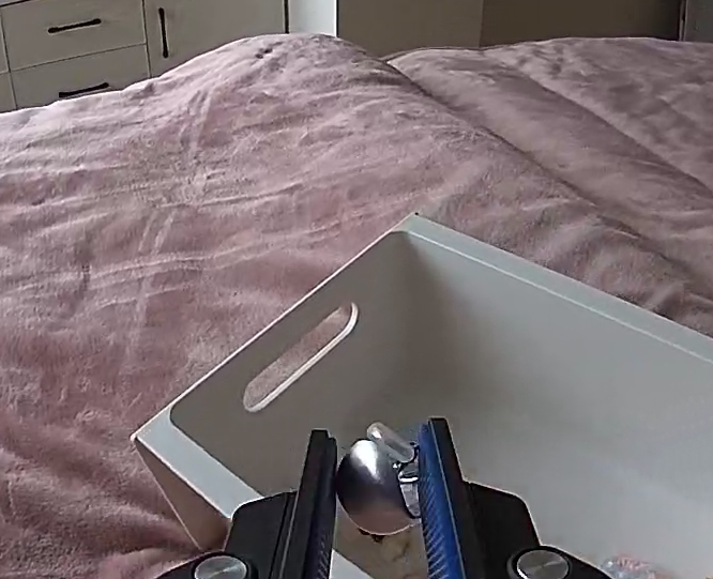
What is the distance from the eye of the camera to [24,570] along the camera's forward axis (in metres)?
0.284

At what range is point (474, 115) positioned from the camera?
0.729 meters

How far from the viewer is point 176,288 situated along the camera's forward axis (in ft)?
1.504

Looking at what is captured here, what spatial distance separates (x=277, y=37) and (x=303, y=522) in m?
0.766

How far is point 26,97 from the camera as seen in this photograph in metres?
1.451

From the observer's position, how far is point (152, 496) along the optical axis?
32.8cm

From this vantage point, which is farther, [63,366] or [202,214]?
[202,214]

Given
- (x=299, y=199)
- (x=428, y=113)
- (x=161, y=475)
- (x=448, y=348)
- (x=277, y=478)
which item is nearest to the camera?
(x=161, y=475)

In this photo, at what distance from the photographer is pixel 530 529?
0.305ft

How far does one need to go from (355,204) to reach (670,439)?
0.294 metres

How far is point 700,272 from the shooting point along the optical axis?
0.456 metres

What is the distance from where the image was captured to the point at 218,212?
20.94 inches

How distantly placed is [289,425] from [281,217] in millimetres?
220

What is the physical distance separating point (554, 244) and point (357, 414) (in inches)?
6.98

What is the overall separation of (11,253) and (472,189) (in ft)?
1.220

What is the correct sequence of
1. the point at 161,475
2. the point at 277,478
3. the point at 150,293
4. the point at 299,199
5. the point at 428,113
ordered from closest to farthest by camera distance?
the point at 161,475 → the point at 277,478 → the point at 150,293 → the point at 299,199 → the point at 428,113

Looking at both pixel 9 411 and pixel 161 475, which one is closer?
pixel 161 475

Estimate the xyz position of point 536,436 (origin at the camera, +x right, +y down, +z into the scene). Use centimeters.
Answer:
(10.0, 8.2, 35.2)

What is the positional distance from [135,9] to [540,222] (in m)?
1.374

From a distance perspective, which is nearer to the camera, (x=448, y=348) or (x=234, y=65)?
(x=448, y=348)

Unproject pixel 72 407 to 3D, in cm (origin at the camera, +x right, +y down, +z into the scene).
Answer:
(-17.4, 7.2, 37.3)

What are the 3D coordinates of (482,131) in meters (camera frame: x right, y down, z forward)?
(0.113, -0.143, 0.575)

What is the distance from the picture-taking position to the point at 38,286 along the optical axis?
45.8cm
